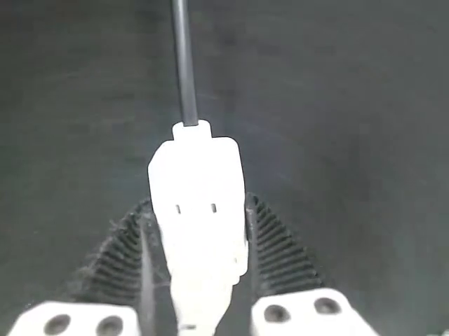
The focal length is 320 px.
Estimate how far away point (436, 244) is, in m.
0.19
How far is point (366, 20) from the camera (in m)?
0.14
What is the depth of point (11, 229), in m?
0.14
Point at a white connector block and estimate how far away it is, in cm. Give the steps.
Location: (195, 173)
Endpoints: (161, 233), (244, 223)
Span in the image = sqrt((244 - 161)^2 + (233 - 223)^2) = 84 px
Real span ≈ 2.9 cm
Distance from the camera = focal length * real span / span in the image = 320 * 2.9 / 84 = 11.0 cm
